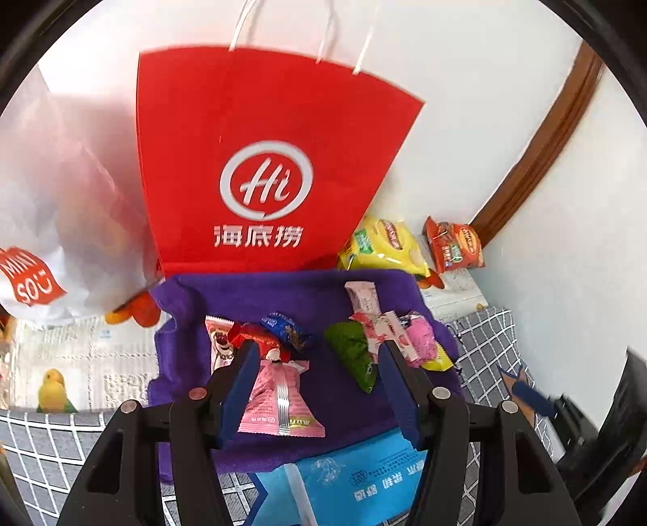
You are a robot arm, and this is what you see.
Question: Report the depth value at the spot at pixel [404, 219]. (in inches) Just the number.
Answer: 19.1

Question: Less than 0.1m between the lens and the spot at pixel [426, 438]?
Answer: yes

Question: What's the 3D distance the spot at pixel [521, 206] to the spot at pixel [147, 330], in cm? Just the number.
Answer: 78.0

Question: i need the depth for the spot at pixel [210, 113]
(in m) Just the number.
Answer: 0.136

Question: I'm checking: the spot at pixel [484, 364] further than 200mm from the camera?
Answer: yes

